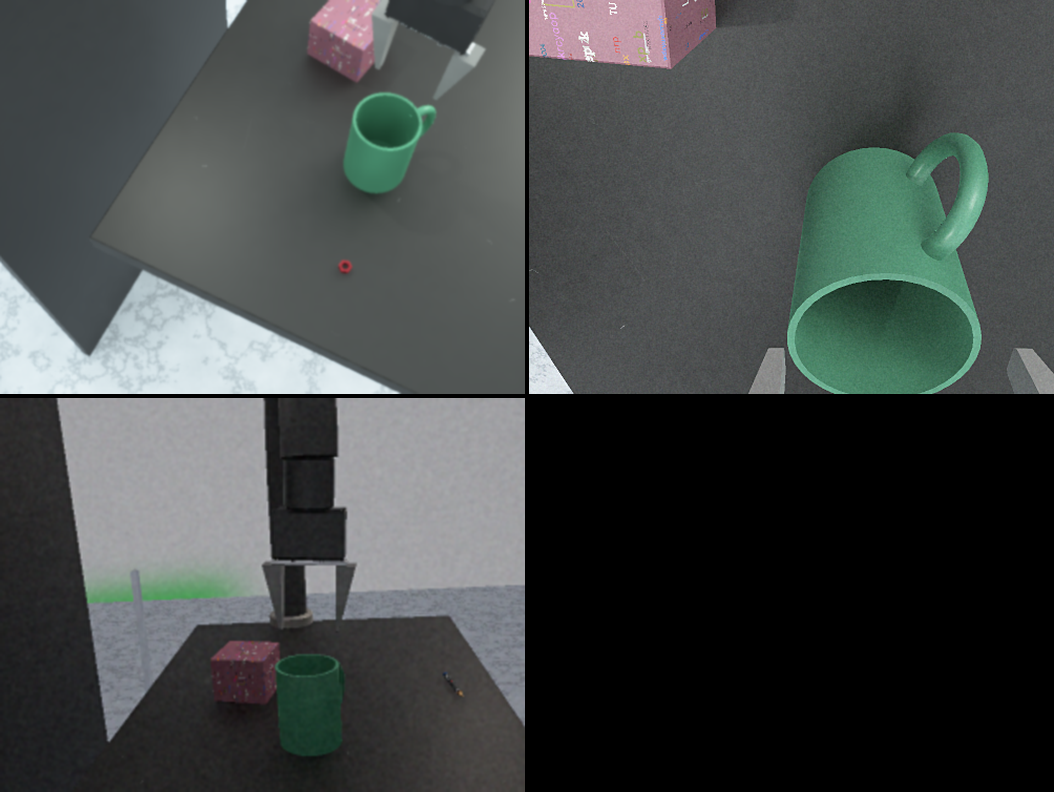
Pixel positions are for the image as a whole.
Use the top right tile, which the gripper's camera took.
I need to know if the spot at pixel (624, 310) is closer than 23 centimeters to the camera. no
I need to know if the mug near (887, 240) is closer than 9.8 centimeters to the camera. no
I need to know if the spot at pixel (824, 106) is closer than 40 centimeters to the camera. yes
I need to know if the spot at pixel (964, 222) is closer than 8 centimeters to the camera. no
I need to know if the spot at pixel (978, 315) is closer than 10 centimeters to the camera. no
I need to know if the spot at pixel (910, 147) is closer than 30 centimeters to the camera. yes
Compute the norm of the vector from the spot at pixel (964, 222) to the spot at pixel (704, 371). Reply in plain English. Around 26.9 centimeters, point to point.
